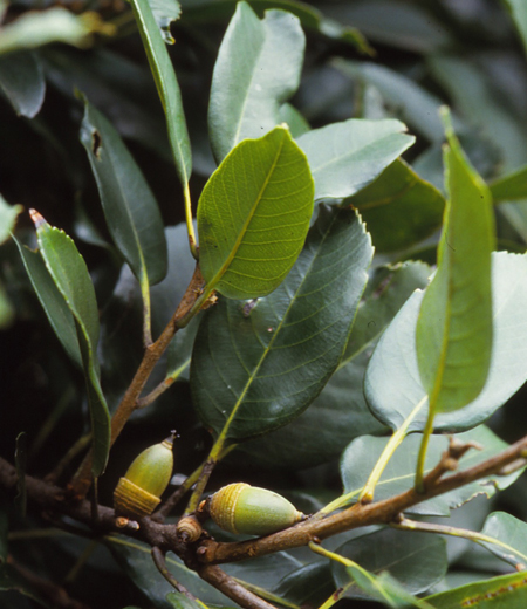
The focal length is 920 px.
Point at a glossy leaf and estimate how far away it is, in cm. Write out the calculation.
Pixel: (458, 292)
Endpoints: (446, 411), (451, 128)
Size in pixels = √((451 - 446)² + (411 - 128)²) = 283 px
Real size ≈ 6.0 cm
Distance from the camera = focal length × real size / size in pixels = 920 × 6.0 / 283 = 19.5 cm
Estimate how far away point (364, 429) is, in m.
0.277
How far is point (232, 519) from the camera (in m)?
0.225
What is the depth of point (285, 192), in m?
0.222
